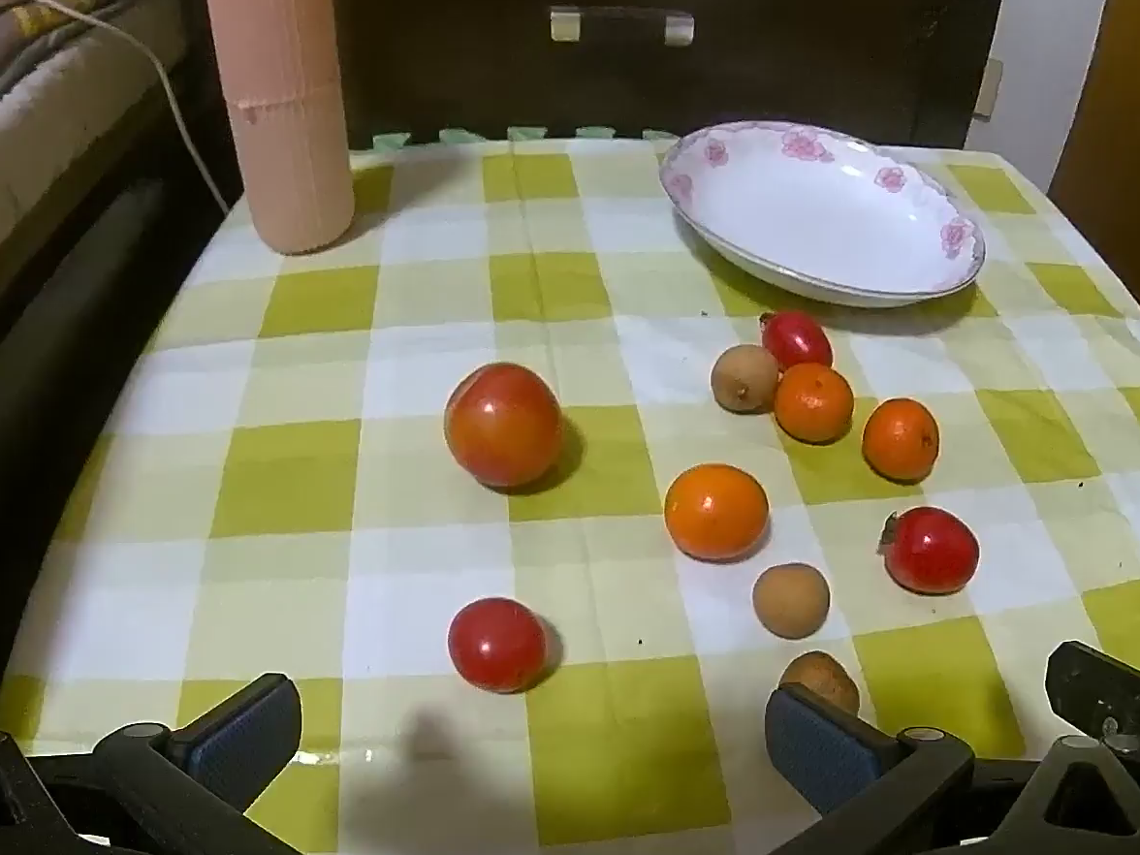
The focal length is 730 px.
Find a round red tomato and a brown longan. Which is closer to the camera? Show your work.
Round red tomato: pixel (498, 643), depth ≈ 20.2 cm
Brown longan: pixel (745, 380), depth ≈ 27.4 cm
Depths: 20.2 < 27.4
Answer: round red tomato
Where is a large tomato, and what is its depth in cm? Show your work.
Position in the image: (502, 426)
Opposite edges: (463, 379), (546, 474)
Span in pixels = √((546 - 463)² + (474 - 379)²) = 126 px
True span ≈ 4.3 cm
Distance = focal length · true span / span in pixels = 730 · 4.3 / 126 = 24.9 cm
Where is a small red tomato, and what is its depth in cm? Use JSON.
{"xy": [799, 338], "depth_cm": 29.1}
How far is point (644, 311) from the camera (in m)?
0.33
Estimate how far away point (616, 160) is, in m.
0.42
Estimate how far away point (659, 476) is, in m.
0.27
